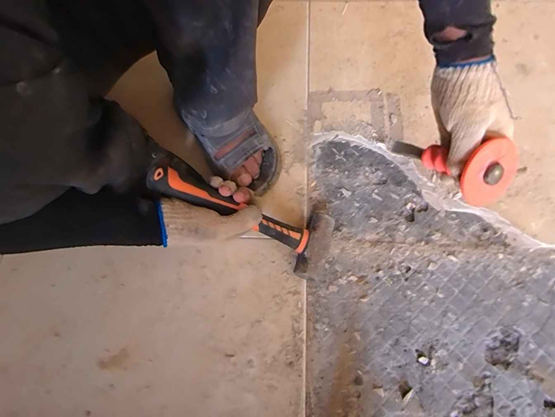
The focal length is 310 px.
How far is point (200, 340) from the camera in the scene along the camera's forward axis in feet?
1.509

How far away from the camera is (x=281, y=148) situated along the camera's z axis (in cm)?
54.4

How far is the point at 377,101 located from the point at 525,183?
28.7 centimetres

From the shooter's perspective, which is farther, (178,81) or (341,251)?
(341,251)

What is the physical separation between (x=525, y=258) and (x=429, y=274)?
0.162m

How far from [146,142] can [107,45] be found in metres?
0.140

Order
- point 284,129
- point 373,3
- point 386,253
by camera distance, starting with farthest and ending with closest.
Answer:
point 373,3 → point 284,129 → point 386,253

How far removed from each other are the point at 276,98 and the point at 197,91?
201mm

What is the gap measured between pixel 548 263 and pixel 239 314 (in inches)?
19.74

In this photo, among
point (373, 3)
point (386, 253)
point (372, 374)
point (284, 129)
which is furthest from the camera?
point (373, 3)

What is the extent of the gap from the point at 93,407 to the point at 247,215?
1.160ft

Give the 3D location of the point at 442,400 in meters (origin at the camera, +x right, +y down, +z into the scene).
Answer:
(0.240, 0.279, 0.447)

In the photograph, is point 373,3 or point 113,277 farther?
point 373,3

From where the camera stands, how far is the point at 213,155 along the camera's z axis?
48.2 centimetres

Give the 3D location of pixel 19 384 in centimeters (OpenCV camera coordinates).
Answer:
(-37.4, 25.5, 44.5)

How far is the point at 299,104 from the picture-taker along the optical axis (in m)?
0.569

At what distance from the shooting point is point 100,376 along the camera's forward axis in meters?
0.450

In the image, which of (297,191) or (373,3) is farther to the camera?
(373,3)

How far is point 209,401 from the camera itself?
445 millimetres

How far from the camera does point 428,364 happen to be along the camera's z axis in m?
0.456

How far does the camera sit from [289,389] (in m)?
0.442

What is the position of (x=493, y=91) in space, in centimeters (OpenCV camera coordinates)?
(23.2, -12.6, 33.0)

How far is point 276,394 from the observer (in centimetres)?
44.0
